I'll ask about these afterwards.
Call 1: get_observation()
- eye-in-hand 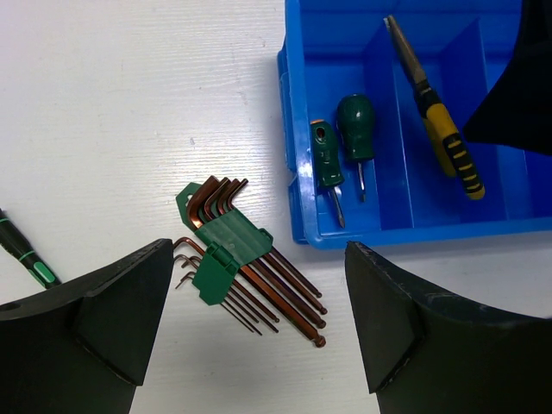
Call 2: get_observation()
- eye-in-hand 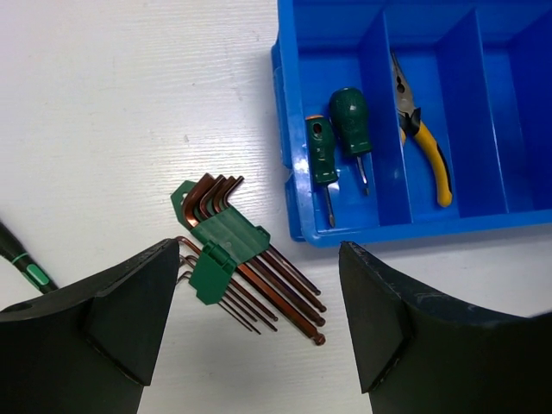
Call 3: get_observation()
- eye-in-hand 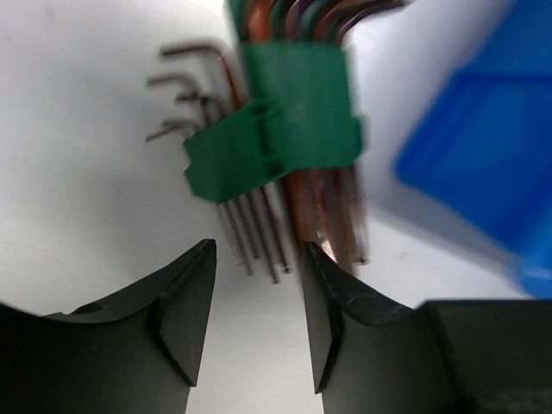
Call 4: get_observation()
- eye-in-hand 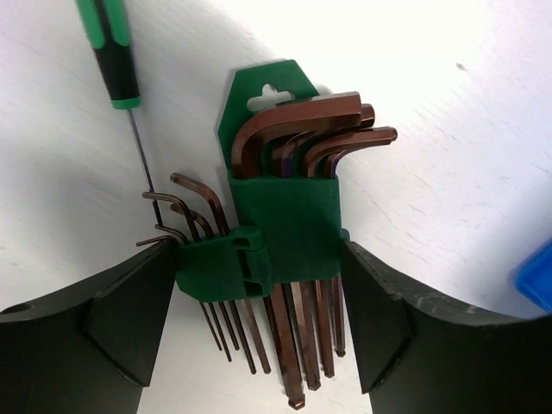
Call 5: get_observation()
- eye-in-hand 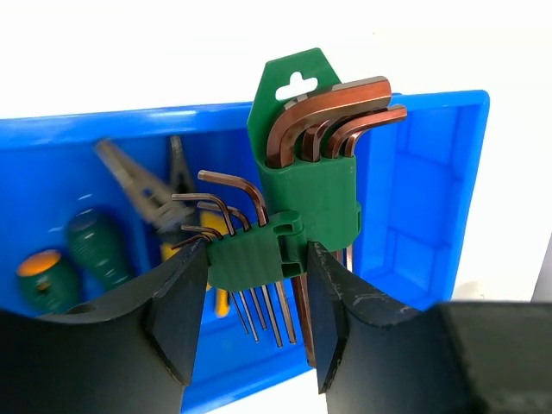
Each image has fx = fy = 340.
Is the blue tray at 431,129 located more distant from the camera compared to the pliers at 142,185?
Yep.
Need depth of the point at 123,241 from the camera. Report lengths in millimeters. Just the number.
224
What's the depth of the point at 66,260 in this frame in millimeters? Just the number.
219
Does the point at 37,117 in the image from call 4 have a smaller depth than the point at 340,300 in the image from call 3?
Nope.
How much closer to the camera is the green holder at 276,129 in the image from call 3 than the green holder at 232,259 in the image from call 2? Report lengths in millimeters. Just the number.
161
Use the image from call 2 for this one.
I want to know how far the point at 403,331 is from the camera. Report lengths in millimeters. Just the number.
77
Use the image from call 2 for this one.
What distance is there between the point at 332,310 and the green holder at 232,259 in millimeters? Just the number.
104
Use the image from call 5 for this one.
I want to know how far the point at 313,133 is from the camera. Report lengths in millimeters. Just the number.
136
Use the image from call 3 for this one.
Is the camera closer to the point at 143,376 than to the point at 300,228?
Yep.
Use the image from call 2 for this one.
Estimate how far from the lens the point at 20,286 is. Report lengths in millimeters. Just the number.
283
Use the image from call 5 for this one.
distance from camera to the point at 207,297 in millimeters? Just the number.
293
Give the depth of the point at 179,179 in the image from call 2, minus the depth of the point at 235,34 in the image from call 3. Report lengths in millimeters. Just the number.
178
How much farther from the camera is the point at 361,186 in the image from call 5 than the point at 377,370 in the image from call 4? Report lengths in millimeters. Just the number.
223
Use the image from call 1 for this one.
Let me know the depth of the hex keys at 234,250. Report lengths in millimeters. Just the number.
297
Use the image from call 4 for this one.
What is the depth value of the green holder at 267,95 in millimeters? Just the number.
123
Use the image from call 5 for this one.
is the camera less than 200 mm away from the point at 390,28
Nope.
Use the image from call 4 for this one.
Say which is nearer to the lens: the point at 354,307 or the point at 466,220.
point at 354,307
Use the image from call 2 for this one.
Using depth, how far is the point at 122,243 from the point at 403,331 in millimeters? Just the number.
270
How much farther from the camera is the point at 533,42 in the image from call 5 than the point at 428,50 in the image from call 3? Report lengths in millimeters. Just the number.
229
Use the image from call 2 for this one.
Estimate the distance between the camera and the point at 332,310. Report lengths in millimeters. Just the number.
310
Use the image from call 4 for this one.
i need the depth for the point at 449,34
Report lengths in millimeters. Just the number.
121
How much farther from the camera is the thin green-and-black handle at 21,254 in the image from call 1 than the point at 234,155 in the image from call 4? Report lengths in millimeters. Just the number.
154
